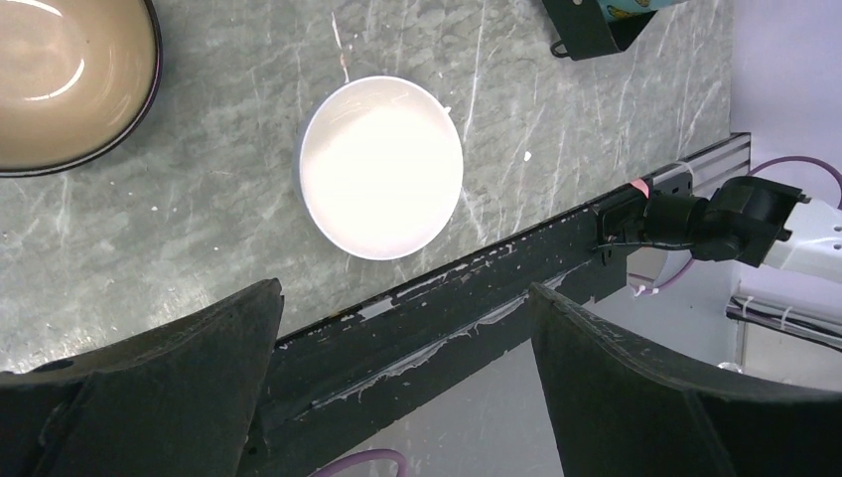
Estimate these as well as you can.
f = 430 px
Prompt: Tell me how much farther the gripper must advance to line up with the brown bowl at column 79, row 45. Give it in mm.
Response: 140 millimetres

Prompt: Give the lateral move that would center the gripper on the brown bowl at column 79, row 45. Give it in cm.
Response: left 18 centimetres

